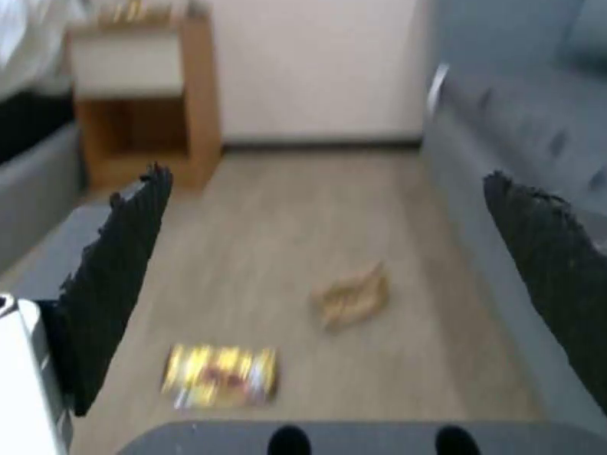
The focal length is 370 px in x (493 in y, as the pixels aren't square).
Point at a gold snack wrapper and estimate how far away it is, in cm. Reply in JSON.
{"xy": [205, 375], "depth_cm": 67.2}
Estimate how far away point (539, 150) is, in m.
0.585
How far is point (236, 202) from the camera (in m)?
1.226
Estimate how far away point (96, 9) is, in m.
1.464
